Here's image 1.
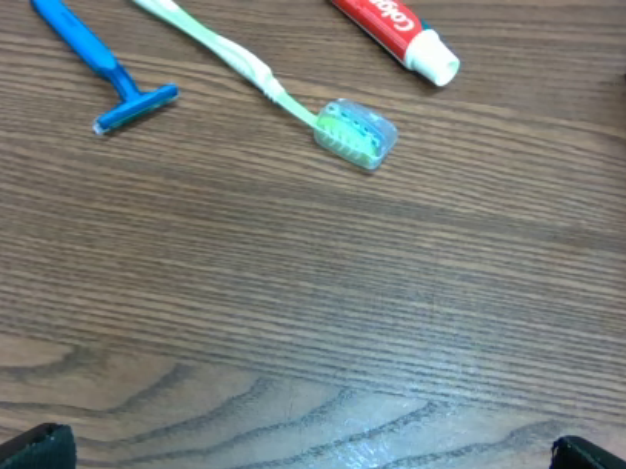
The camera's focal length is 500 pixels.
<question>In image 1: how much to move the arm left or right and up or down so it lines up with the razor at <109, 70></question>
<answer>9.2 cm left; 5.8 cm up</answer>
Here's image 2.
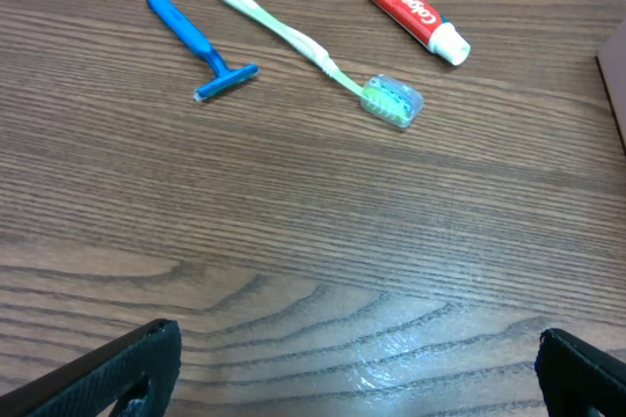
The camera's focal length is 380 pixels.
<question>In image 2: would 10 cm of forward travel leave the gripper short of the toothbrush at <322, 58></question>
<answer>Yes</answer>
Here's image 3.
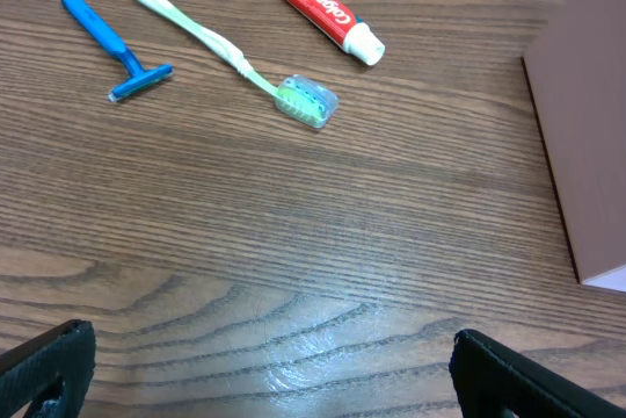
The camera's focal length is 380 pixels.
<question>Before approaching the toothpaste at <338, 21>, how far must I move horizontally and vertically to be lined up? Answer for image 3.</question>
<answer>4.7 cm right; 7.5 cm up</answer>
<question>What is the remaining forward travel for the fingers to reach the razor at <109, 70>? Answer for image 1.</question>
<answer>Around 17.7 cm</answer>
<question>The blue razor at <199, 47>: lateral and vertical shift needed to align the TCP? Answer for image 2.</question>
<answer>9.7 cm left; 6.1 cm up</answer>
